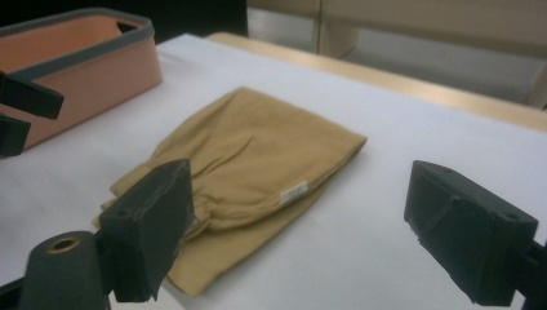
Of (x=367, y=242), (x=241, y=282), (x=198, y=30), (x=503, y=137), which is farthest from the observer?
(x=198, y=30)

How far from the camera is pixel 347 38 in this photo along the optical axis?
2066mm

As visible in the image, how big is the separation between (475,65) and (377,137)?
7.319 feet

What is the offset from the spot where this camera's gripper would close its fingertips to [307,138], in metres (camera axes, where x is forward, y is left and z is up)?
(0.193, -0.029, 0.024)

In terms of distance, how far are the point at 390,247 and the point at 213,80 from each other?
358 millimetres

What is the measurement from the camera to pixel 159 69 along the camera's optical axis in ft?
1.458

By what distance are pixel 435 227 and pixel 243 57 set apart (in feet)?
1.633

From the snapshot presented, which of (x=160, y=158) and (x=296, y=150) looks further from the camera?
(x=296, y=150)

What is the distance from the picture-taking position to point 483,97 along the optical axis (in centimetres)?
43.0

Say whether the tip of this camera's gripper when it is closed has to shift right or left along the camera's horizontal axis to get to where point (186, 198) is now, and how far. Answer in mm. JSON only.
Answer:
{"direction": "left", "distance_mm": 36}

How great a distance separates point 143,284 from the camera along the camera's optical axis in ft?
0.219

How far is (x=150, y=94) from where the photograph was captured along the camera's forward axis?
1.410 feet

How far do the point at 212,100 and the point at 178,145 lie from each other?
145 millimetres

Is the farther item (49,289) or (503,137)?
(503,137)

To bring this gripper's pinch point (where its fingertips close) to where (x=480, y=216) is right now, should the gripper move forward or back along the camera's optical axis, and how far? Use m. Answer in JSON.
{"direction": "back", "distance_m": 0.046}

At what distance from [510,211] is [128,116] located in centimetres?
41.4

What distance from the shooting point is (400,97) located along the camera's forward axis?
0.400 meters

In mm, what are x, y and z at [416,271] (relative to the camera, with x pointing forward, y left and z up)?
(212, -109, -89)

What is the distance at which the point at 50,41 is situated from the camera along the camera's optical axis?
1.513 feet

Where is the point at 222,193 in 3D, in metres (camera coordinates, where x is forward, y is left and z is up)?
(0.243, 0.044, -0.033)

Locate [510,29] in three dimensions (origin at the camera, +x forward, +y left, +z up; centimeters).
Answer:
(125.1, -106.4, 56.5)

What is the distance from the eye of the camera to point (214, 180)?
0.843 feet

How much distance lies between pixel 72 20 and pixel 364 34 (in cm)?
224.0

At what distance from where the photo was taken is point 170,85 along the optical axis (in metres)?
0.449

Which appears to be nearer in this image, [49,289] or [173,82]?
[49,289]

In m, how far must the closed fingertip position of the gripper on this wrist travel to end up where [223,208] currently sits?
0.132

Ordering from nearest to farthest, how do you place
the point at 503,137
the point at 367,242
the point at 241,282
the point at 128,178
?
1. the point at 241,282
2. the point at 367,242
3. the point at 128,178
4. the point at 503,137
